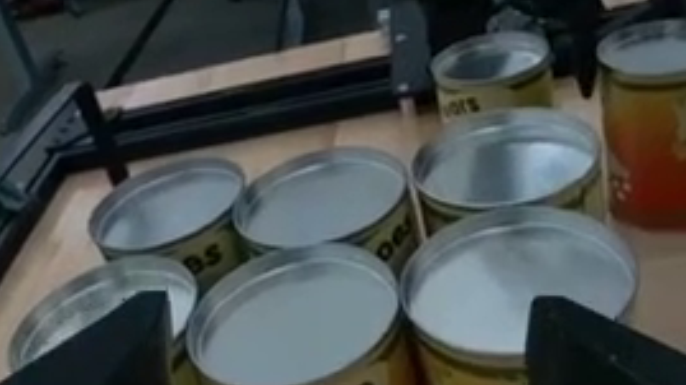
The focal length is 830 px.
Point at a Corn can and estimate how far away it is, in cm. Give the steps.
Position in the image: (664, 59)
Edges: (664, 21), (664, 228)
Size in pixels = 228 - 21 = 207 px
Actual size: about 11.2 cm
Distance from the camera = focal length * actual size / size in pixels = 830 * 11.2 / 207 = 44.9 cm
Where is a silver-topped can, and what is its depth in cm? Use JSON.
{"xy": [330, 197], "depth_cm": 30.3}
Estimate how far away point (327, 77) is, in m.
0.716
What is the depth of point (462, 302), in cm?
24.1
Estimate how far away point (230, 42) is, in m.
3.380
